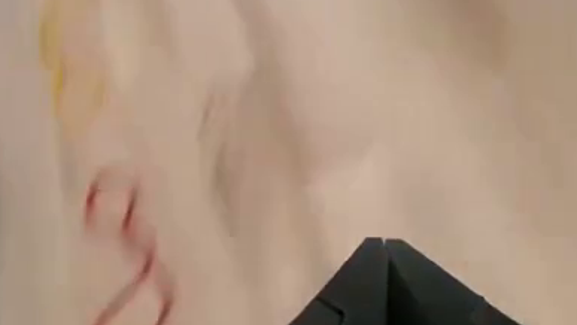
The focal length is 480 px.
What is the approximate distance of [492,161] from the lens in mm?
242

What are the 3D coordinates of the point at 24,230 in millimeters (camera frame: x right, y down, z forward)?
(-160, 42, 314)

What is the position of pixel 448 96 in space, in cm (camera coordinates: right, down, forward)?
(8.9, -3.7, 26.1)

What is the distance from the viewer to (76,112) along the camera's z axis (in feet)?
1.094

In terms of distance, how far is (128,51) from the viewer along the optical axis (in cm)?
33.9

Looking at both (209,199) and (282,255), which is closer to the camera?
(282,255)

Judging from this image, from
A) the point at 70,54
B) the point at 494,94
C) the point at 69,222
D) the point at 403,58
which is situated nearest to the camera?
the point at 494,94

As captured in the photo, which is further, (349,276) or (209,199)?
(209,199)

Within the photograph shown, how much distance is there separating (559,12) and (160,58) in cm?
24.6

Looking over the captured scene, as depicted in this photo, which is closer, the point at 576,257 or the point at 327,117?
the point at 576,257

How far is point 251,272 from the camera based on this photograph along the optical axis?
26.2 centimetres

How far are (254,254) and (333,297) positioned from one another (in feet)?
0.641

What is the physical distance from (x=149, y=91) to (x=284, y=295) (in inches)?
6.26

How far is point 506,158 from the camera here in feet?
0.789

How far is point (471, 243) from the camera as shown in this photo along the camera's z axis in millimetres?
232

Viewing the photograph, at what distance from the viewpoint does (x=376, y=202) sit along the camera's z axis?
0.254 m

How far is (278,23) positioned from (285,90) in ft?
0.160

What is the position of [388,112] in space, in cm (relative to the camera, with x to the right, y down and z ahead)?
(5.7, -2.8, 26.9)

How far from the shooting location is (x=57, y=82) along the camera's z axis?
34.7 cm

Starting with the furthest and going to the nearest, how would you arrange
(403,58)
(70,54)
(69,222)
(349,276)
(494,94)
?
(70,54) > (69,222) > (403,58) > (494,94) > (349,276)

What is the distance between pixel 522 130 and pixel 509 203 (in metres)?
0.041

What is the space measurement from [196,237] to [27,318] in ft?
0.358

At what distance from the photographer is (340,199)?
0.261 m
